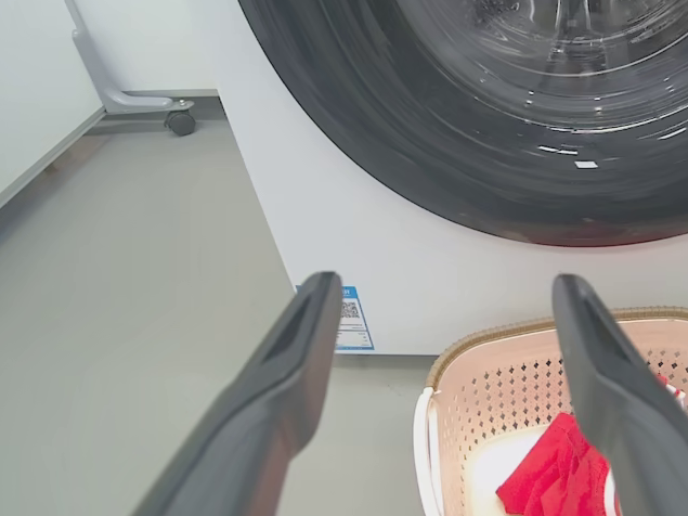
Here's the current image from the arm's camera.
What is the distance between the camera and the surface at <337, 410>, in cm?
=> 60.2 centimeters
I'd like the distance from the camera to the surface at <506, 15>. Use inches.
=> 14.2 inches
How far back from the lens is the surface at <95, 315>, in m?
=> 0.812 meters
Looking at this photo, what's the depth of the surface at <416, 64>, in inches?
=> 14.7 inches
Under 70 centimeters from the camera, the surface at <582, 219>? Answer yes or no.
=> yes
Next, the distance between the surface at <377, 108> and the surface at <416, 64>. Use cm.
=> 4.4 centimeters
